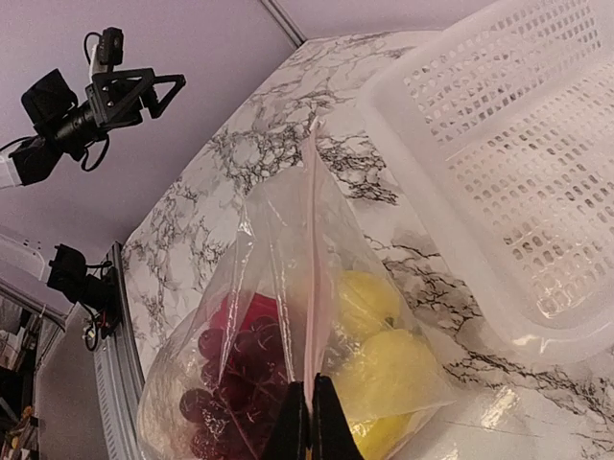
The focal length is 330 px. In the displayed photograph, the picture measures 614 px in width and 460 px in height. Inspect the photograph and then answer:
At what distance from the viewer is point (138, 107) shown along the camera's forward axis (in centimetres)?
42.5

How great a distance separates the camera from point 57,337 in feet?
2.453

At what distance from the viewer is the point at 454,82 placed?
26.1 centimetres

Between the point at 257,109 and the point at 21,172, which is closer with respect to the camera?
the point at 21,172

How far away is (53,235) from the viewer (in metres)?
0.677

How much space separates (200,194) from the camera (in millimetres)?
599

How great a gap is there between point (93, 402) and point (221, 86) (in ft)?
2.485

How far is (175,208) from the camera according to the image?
0.640 metres

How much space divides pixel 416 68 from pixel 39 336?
4.431 feet

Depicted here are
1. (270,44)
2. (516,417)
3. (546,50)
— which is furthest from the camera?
(270,44)

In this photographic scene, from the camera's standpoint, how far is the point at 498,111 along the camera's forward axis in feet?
0.891

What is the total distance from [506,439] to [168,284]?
485mm

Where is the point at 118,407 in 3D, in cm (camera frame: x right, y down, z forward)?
(-27.6, 27.5, 40.2)

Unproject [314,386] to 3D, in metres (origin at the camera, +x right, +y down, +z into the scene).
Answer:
(0.004, 0.044, 0.085)

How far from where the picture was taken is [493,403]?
0.172 metres

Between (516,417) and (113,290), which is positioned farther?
(113,290)

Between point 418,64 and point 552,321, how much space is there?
231 mm
